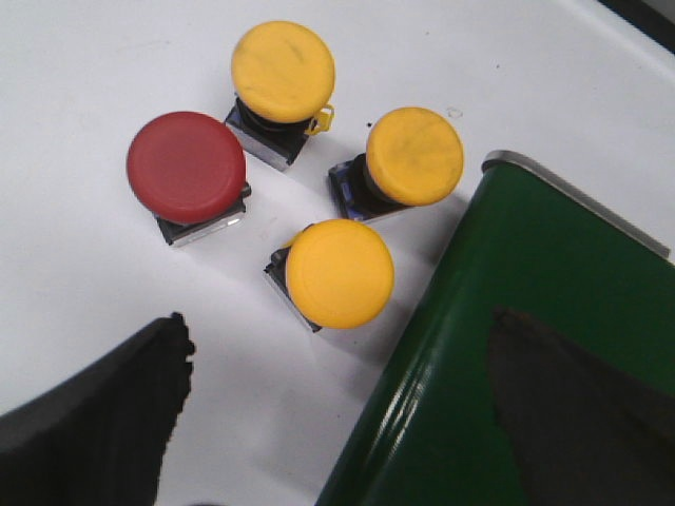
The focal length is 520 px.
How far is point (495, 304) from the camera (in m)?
0.194
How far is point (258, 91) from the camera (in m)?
0.184
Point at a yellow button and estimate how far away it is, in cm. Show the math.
Position in the image: (339, 264)
Opposite edges: (340, 219), (340, 328)
Span in pixels = 328 - 219 = 109 px
Real span: about 3.7 cm
Depth = focal length * real span / span in pixels = 520 * 3.7 / 109 = 17.7 cm
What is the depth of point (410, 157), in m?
0.190
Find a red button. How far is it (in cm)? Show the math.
Position in the image: (186, 162)
Opposite edges: (146, 126), (228, 208)
Span in pixels = sqrt((228 - 146)^2 + (208 - 126)^2) = 116 px
Real span: about 3.8 cm
Depth = focal length * real span / span in pixels = 520 * 3.8 / 116 = 17.0 cm
